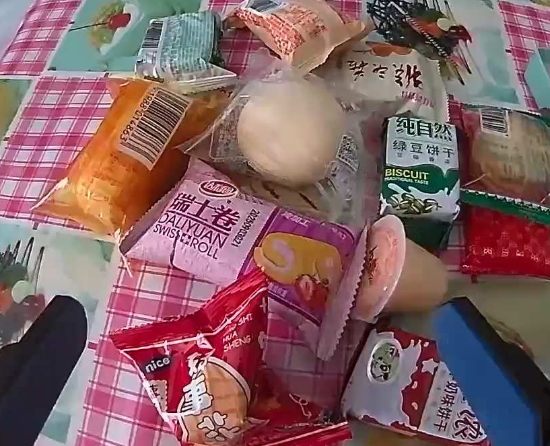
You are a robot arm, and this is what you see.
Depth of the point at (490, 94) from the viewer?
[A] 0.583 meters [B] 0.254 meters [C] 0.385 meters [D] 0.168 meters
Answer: B
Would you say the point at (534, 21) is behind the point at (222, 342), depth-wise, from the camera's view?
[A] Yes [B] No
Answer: A
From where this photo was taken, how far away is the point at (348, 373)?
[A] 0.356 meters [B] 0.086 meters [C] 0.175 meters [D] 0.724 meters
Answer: C
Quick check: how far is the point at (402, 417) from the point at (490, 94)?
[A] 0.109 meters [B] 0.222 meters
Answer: B
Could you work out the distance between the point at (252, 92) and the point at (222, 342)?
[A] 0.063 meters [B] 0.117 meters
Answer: B
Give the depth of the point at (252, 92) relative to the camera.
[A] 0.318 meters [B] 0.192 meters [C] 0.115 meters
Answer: B
